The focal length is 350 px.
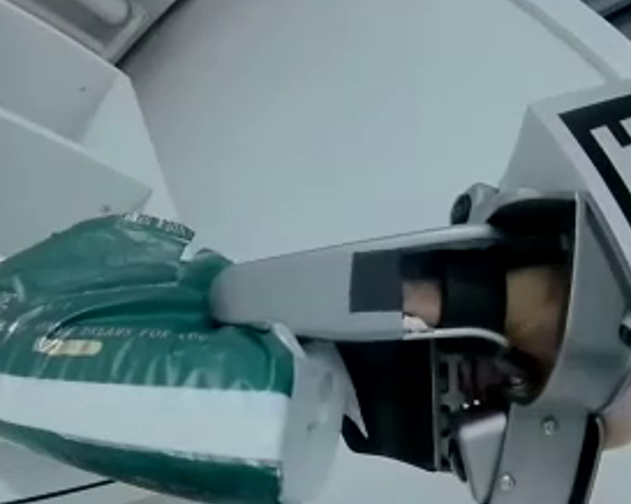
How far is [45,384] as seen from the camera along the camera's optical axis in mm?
90

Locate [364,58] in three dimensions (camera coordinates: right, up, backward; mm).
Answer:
(115, 421, -770)

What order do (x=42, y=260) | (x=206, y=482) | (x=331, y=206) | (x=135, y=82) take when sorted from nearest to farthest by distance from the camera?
(x=206, y=482)
(x=42, y=260)
(x=331, y=206)
(x=135, y=82)

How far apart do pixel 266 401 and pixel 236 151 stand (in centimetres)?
81.0

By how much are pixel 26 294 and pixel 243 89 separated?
0.884 m

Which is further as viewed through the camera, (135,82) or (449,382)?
(135,82)

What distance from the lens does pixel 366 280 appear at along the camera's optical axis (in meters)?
0.109

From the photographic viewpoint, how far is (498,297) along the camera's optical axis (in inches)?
4.37

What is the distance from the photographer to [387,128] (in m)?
0.699

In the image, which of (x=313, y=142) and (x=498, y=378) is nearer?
(x=498, y=378)

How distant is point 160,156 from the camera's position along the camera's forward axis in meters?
0.942

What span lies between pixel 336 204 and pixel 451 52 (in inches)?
15.59

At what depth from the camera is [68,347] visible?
0.098m

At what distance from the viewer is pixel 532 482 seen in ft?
0.304

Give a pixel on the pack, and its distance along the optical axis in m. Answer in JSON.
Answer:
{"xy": [114, 368], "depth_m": 0.093}

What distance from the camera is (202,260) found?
14.0cm

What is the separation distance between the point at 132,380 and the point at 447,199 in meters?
0.610

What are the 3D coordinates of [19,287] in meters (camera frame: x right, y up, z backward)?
(-0.126, -0.009, -0.118)
